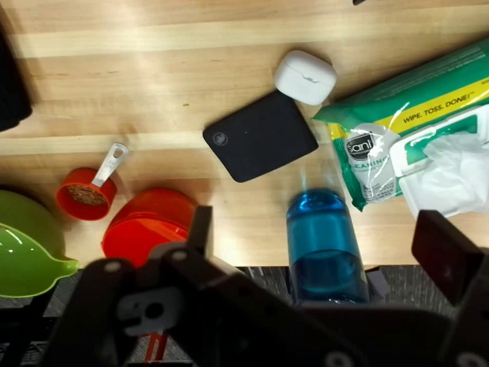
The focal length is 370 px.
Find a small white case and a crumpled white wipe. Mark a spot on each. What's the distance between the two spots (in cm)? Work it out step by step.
Small white case: pixel (306, 77), depth ~ 38.9 cm
Crumpled white wipe: pixel (458, 166), depth ~ 39.6 cm
Difference in the image plane ~ 18.6 cm
Depth difference = 39.6 - 38.9 = 0.7 cm
Distance = sqrt(difference in the image plane**2 + depth difference**2) = sqrt(18.6**2 + 0.7**2) = 18.6 cm
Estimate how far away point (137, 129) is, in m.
0.471
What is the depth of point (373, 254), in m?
0.614
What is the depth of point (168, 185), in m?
0.527
